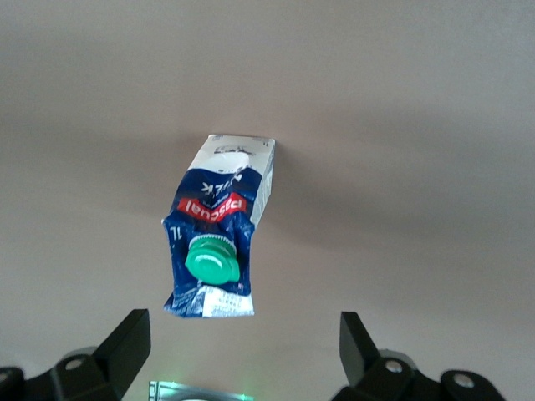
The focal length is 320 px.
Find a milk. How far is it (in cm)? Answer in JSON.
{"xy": [221, 242], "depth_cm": 20.0}
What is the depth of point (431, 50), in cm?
31.0
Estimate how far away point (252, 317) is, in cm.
49.0
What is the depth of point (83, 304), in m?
0.497
